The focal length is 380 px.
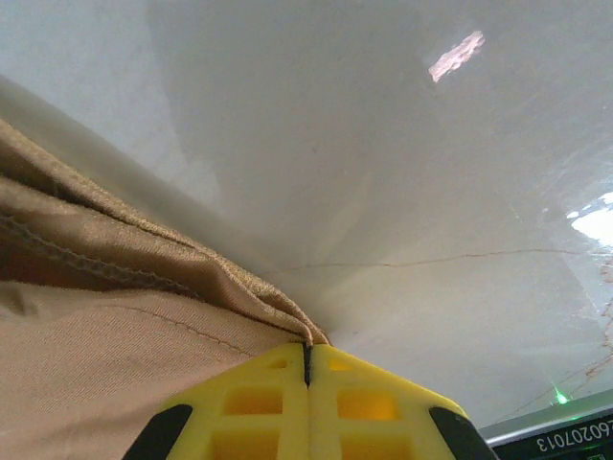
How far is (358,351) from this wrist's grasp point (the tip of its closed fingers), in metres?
0.033

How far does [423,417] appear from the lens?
60mm

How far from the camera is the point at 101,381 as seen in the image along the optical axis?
0.105 metres

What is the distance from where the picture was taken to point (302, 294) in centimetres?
10.1

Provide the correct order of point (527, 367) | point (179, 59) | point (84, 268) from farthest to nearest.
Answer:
point (527, 367), point (84, 268), point (179, 59)

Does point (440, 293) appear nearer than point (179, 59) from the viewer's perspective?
No

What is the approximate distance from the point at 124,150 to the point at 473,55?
6.3 centimetres

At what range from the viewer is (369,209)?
82mm

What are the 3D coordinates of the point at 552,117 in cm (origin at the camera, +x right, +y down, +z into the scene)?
(4.6, -2.1, 6.9)

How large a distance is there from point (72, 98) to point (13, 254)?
42 mm

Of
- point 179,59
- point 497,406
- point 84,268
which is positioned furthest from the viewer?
point 497,406

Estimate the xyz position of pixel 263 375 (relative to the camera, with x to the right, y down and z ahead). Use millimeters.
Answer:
(-8, 29, 75)

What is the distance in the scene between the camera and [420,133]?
0.070m

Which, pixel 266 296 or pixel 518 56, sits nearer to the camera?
pixel 518 56

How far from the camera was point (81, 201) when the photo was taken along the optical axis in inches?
2.98

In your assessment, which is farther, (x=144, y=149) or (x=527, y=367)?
(x=527, y=367)

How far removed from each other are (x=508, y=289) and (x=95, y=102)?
108 mm

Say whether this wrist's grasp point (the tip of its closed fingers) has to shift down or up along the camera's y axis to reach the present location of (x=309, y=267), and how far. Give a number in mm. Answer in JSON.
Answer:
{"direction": "up", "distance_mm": 24}

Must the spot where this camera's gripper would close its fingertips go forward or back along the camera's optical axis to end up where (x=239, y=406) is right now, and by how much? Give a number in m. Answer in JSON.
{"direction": "back", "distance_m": 0.022}

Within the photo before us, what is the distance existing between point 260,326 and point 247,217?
0.108ft

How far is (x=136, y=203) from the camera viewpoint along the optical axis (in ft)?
0.256

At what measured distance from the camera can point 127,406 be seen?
0.388 feet

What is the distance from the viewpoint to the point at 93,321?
0.092 metres

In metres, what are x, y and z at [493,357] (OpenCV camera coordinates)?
(0.066, 0.044, 0.130)

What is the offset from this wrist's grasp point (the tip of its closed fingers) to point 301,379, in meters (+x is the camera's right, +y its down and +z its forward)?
(-0.002, -0.005, -0.021)

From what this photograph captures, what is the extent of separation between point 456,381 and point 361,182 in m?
0.103

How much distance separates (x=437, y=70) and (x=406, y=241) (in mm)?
39
